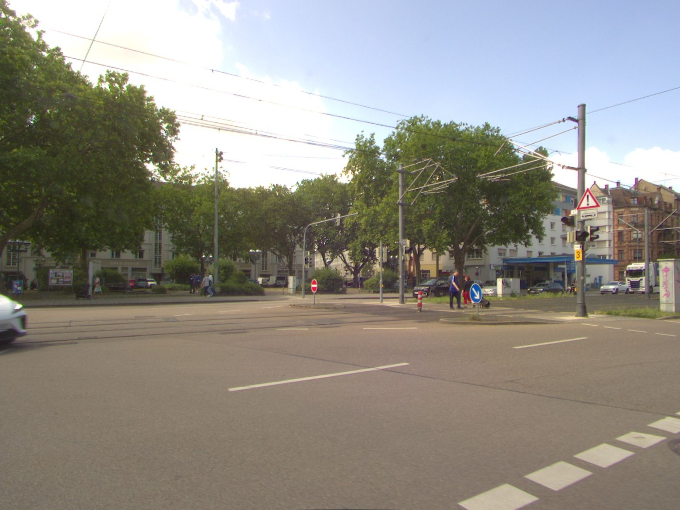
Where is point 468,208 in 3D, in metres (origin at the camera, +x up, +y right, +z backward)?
(4.87, 13.82, -44.80)

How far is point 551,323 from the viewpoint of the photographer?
12.9 meters

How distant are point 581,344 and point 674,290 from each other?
33.5 ft

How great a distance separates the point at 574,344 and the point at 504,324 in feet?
10.1

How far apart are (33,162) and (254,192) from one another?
1690 inches

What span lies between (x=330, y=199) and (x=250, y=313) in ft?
178

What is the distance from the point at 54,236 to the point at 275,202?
1362 inches

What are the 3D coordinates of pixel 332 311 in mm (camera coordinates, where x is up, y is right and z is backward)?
(-2306, -310, -17715)

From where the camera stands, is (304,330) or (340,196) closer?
(304,330)

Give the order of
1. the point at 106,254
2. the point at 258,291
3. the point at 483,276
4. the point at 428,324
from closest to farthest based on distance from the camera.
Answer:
the point at 428,324 → the point at 258,291 → the point at 483,276 → the point at 106,254

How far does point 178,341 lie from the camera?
908cm

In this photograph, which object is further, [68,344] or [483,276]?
[483,276]

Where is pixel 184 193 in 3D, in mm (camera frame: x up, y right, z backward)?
(8643, -22610, -61284)

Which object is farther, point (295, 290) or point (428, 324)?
point (295, 290)

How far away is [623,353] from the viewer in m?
8.40

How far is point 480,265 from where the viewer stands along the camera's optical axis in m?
70.1

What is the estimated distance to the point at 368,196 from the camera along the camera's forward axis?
59927mm

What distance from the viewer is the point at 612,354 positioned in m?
8.38

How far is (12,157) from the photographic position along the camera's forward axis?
81.7 feet

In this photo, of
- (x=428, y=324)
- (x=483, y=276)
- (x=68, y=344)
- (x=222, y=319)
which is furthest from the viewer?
(x=483, y=276)

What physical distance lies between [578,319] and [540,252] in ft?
227

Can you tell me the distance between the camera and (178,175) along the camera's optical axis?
64517 mm

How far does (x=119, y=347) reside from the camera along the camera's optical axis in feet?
27.6
